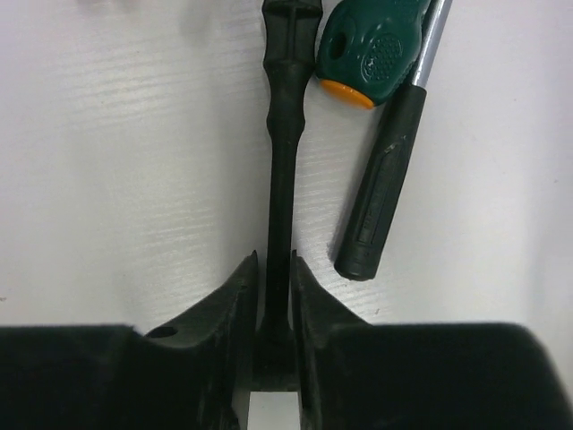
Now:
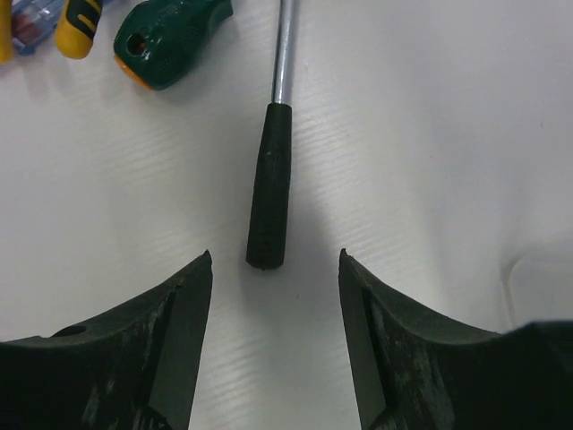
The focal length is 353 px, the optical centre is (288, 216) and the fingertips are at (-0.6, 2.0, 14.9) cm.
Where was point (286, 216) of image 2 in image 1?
[390, 224]
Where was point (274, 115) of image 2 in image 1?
[406, 98]
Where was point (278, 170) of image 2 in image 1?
[397, 170]
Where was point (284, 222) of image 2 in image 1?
[386, 232]
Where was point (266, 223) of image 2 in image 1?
[370, 232]
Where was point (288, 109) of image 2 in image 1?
[423, 93]
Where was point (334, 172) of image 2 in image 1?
[449, 181]
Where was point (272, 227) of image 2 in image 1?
[374, 237]
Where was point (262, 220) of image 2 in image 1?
[366, 228]
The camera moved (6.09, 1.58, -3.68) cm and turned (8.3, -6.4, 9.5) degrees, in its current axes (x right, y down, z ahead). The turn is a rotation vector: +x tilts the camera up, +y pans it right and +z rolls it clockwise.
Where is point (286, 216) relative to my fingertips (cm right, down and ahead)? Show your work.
Same point in image 1: (390, 224)
Lens distortion: small
With the camera's turn undone = (390, 224) rotated by (-8.3, 6.4, -9.5) degrees = (440, 256)
Disparity in x = 440 - 286 = 154 px
Pixels from centre = 440 - 288 = 152 px
Depth = (focal length * move right - pixels from centre * move ahead) / disparity = (353 * 6.09 - 152 * (-3.68)) / 154 = (2149.77 - (-559.36)) / 154 = 2709.13 / 154 = 17.6 cm
Right of the camera = (x - centre x) * depth / focal length = (286 - 288) * 17.6 / 353 = -0.1 cm
Down from the camera = (y - centre y) * depth / focal length = (216 - 216) * 17.6 / 353 = 0.0 cm
From the fingertips = (right, down, depth) - fingertips = (-0.1, 0.0, 17.6) - (-0.6, 2.0, 14.9) = (0.5, -2.0, 2.7) cm
Between the fingers? no
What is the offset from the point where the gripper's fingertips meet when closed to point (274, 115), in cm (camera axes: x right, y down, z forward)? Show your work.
Same point in image 1: (406, 98)
Lens distortion: small
With the camera's turn undone = (406, 98) rotated by (-8.3, 6.4, -9.5) degrees = (428, 128)
Disparity in x = 428 - 274 = 154 px
Pixels from centre = 428 - 288 = 140 px
Depth = (focal length * move right - pixels from centre * move ahead) / disparity = (353 * 6.09 - 140 * (-3.68)) / 154 = (2149.77 - (-515.2)) / 154 = 2664.97 / 154 = 17.3 cm
Right of the camera = (x - centre x) * depth / focal length = (274 - 288) * 17.3 / 353 = -0.7 cm
Down from the camera = (y - centre y) * depth / focal length = (115 - 216) * 17.3 / 353 = -4.9 cm
From the fingertips = (right, down, depth) - fingertips = (-0.7, -4.9, 17.3) - (-0.6, 2.0, 14.9) = (-0.1, -6.9, 2.4) cm
Between the fingers? no
